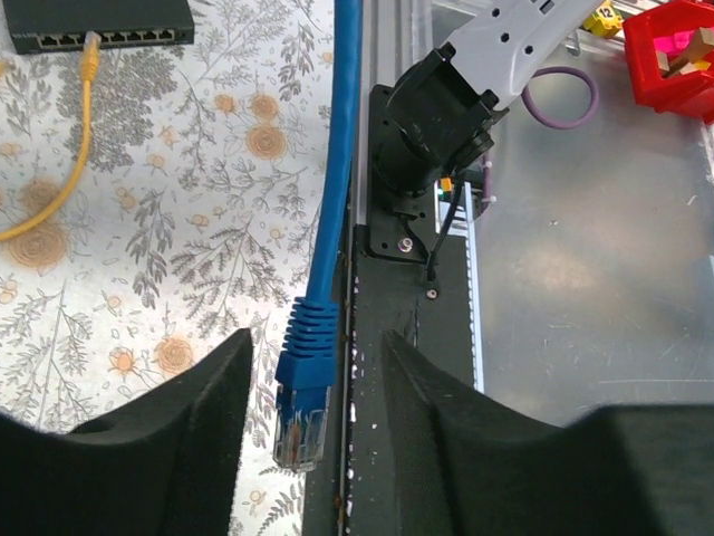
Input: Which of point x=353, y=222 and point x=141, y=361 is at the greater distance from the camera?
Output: point x=353, y=222
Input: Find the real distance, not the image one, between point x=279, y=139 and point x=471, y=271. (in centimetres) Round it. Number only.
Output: 23
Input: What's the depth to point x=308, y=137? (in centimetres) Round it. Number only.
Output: 48
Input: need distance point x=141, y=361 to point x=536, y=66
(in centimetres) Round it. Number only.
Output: 36
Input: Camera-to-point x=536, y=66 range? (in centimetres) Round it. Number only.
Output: 35
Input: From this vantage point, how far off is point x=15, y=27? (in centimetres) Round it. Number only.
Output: 39
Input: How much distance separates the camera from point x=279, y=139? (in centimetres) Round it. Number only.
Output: 47
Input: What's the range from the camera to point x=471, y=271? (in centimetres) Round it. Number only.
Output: 49
